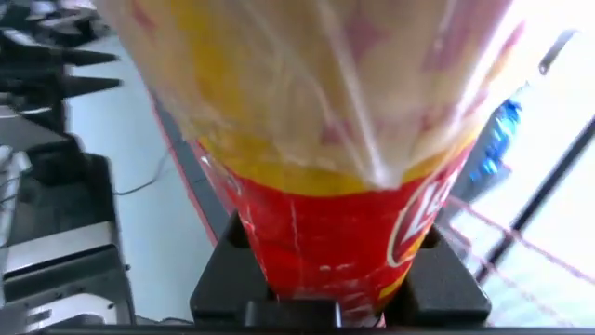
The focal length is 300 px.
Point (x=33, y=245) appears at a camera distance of 457 millimeters.
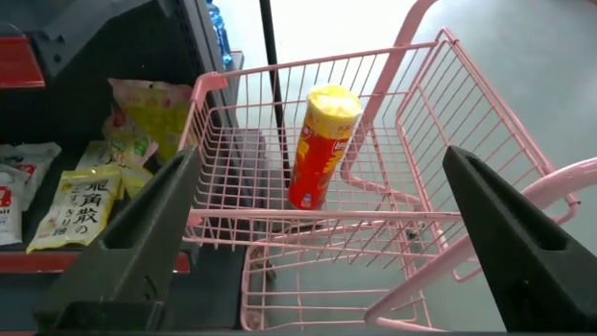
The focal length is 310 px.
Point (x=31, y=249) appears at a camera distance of 538 millimeters.
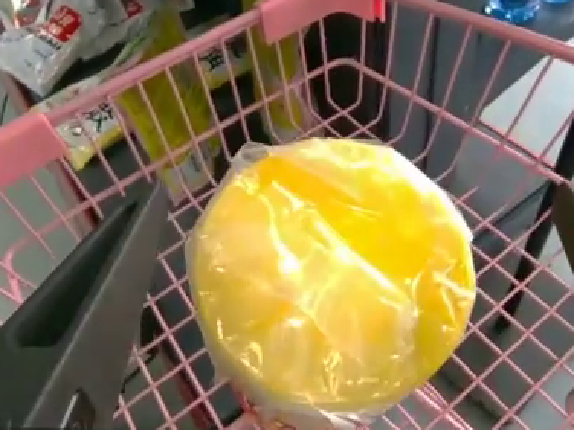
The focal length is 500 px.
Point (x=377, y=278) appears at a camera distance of 117 millimeters.
